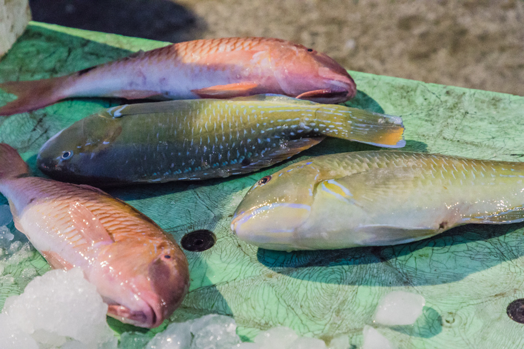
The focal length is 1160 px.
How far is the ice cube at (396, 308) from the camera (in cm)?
96.7
